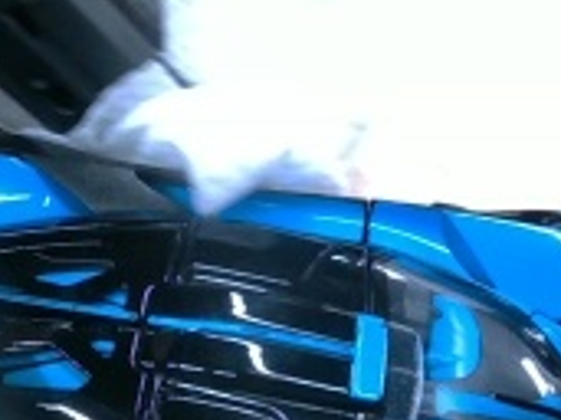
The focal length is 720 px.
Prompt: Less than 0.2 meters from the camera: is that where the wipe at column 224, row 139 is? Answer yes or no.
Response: yes

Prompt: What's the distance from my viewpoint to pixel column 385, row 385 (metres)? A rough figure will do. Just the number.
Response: 0.09

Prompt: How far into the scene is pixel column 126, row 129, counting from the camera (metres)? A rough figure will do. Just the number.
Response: 0.12

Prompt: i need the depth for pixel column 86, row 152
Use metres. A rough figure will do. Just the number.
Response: 0.12

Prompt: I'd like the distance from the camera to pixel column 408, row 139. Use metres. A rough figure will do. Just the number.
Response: 0.16

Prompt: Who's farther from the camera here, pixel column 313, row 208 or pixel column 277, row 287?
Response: pixel column 313, row 208

